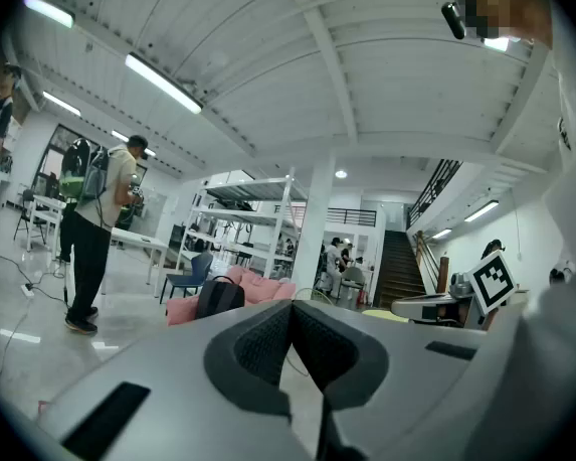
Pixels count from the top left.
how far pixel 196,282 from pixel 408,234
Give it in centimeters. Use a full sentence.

Pixel 408,234 lies at a distance from pixel 196,282 of about 727.0cm.

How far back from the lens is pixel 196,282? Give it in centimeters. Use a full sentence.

The estimated depth of pixel 196,282 from the camera is 175.5cm.

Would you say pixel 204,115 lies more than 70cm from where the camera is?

yes

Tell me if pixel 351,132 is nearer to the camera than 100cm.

no

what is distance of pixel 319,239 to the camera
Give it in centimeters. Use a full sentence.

In camera coordinates, pixel 319,239 has a depth of 181.6cm.

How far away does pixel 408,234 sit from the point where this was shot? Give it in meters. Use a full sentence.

The depth of pixel 408,234 is 5.422m.

